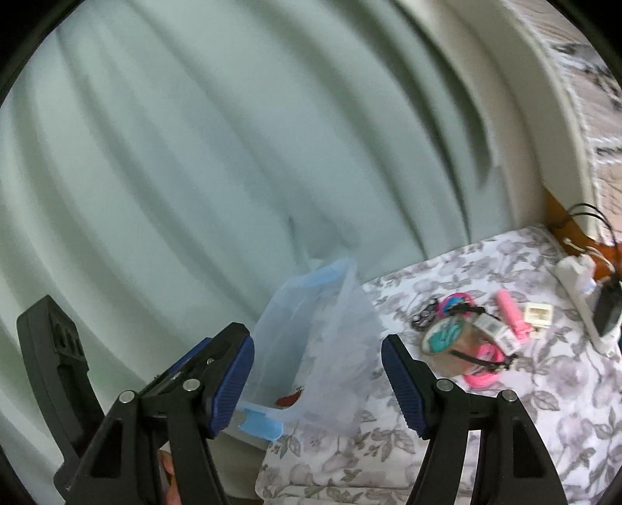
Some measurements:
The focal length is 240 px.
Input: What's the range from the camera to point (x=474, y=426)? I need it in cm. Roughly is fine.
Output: About 6 centimetres
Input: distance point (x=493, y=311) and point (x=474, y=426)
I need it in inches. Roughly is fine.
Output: About 14 inches
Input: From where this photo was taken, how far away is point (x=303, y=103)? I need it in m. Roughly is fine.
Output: About 0.36 metres
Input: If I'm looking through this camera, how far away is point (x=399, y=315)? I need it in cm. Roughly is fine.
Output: About 47 centimetres
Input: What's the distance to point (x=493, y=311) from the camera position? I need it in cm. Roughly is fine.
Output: About 32 centimetres
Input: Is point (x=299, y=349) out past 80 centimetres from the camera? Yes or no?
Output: No
